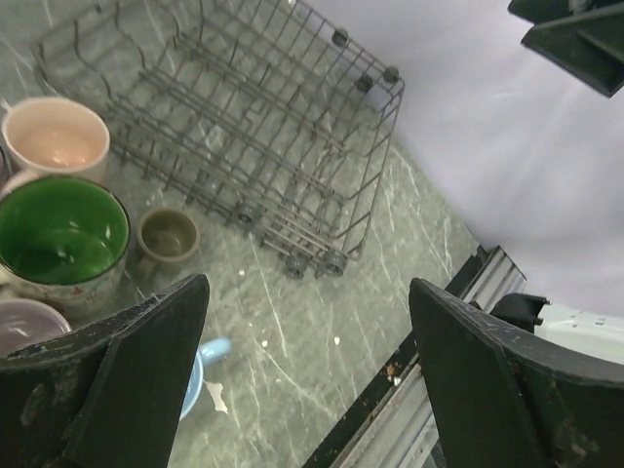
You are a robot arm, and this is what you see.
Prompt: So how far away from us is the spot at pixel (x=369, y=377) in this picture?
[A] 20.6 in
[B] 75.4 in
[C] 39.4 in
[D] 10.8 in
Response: [A] 20.6 in

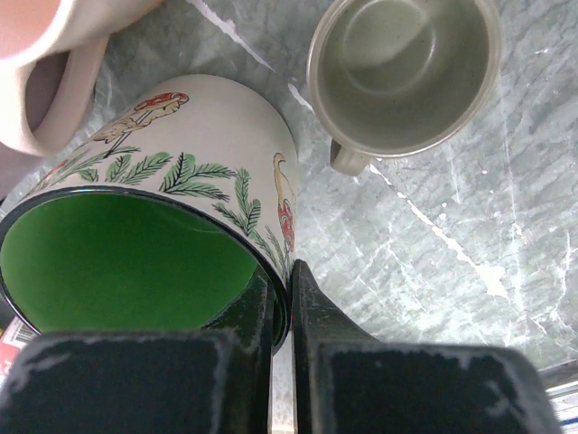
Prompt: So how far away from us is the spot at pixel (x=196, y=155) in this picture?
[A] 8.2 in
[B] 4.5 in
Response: [B] 4.5 in

